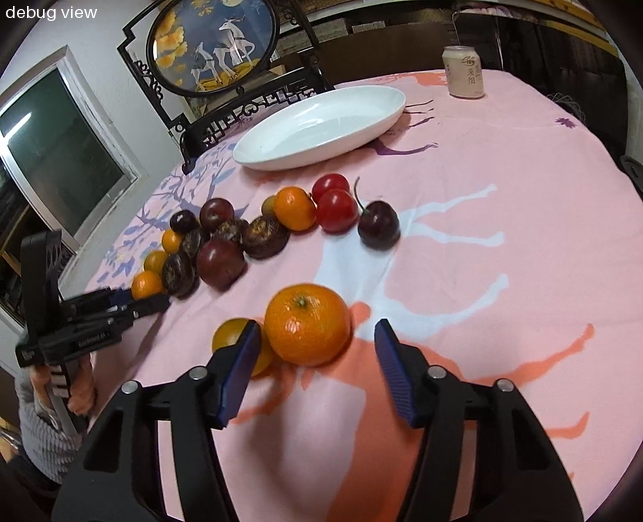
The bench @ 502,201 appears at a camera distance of 5.7 in.
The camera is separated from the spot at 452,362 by 4.0 in.
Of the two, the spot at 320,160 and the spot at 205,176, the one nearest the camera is the spot at 320,160.
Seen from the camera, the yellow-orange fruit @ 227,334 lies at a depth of 5.0 in.
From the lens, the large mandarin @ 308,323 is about 4.5 in away.
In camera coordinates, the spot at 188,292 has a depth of 8.4 in.
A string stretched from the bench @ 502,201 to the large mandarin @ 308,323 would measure 6.5 in.
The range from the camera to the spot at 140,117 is 37.6 in.
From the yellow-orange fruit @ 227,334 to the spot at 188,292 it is 4.5 in.
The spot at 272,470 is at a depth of 3.7 in.
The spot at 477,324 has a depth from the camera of 4.2 in.
